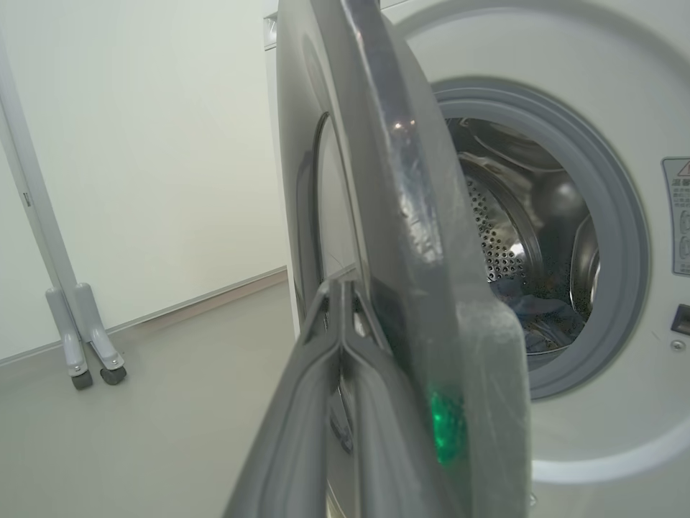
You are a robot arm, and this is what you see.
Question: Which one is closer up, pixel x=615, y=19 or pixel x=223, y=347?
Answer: Pixel x=615, y=19.

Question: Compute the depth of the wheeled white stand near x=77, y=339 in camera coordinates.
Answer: Approx. 99.2 cm.

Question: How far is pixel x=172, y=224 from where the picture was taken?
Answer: Approx. 117.4 cm.

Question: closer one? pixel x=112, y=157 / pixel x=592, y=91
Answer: Pixel x=592, y=91.

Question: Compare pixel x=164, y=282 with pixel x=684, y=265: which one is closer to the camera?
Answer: Pixel x=684, y=265.

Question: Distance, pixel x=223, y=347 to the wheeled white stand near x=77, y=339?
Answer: Approx. 42.1 cm.

